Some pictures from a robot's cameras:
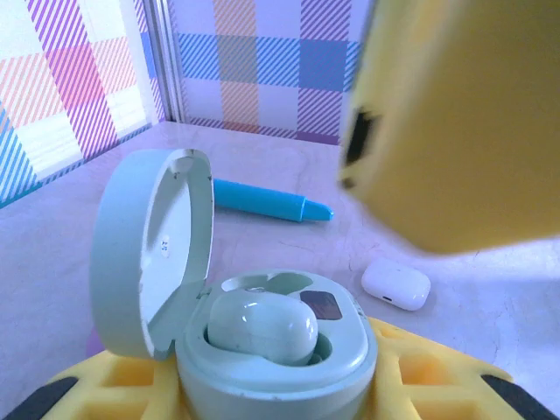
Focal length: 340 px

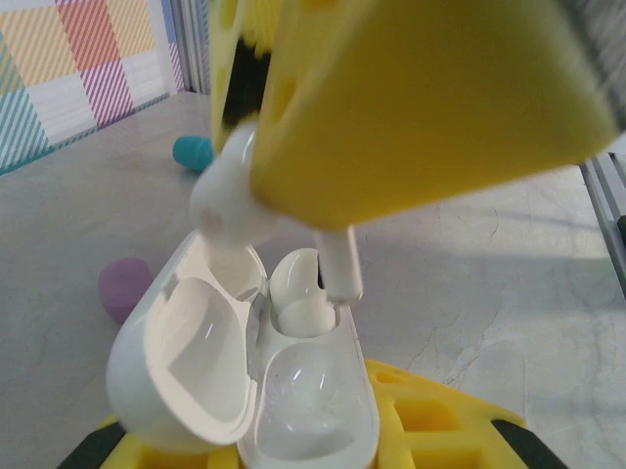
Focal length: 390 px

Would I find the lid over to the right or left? Left.
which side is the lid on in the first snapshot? Left.
